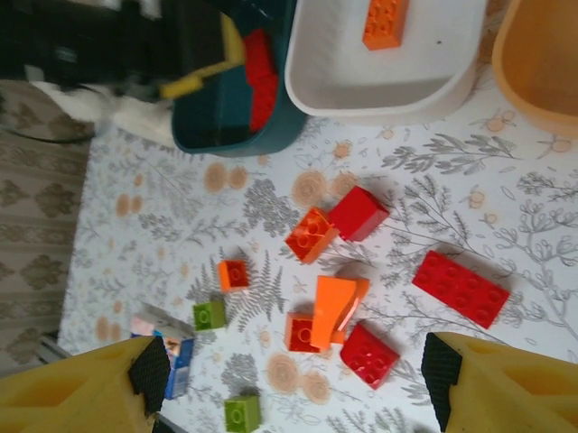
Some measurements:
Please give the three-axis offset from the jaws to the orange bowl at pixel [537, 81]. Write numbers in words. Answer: Right by nineteen centimetres / up by five centimetres / forward by twenty-one centimetres
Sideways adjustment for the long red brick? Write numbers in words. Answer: Right by thirteen centimetres
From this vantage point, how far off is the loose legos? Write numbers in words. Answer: Thirty-one centimetres
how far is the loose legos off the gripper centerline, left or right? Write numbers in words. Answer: Right by four centimetres
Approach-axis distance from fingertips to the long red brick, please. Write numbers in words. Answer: Fifteen centimetres
